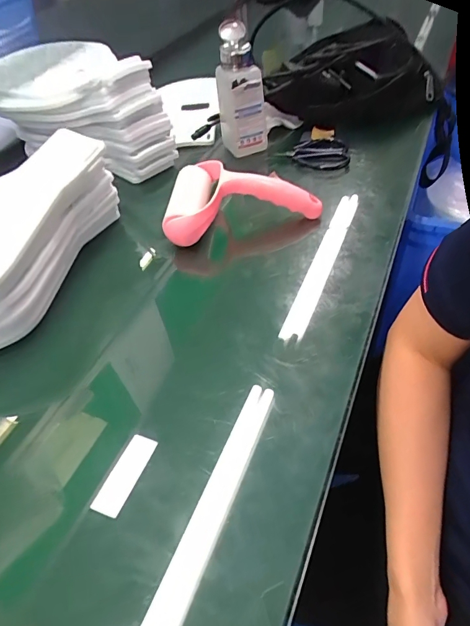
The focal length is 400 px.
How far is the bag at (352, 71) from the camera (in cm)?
60.6
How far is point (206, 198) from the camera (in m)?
0.445
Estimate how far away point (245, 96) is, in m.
0.508
